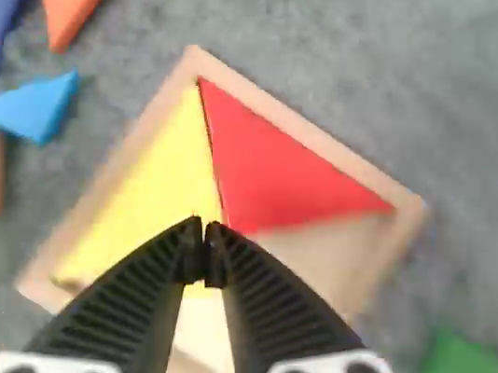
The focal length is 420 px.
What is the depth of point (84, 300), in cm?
9.2
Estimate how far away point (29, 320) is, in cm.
17.3
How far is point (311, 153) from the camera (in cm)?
17.7
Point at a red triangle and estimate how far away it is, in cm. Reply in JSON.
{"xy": [276, 183], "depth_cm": 17.6}
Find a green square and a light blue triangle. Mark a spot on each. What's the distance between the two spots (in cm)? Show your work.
Green square: pixel (456, 364), depth ≈ 17.4 cm
Light blue triangle: pixel (29, 112), depth ≈ 17.2 cm
Offset across the image ≈ 20.3 cm
Depth offset = 17.4 − 17.2 = 0.2 cm
Total distance = √(offset across the image² + depth offset²) = √(20.3² + 0.2²) = 20.3 cm
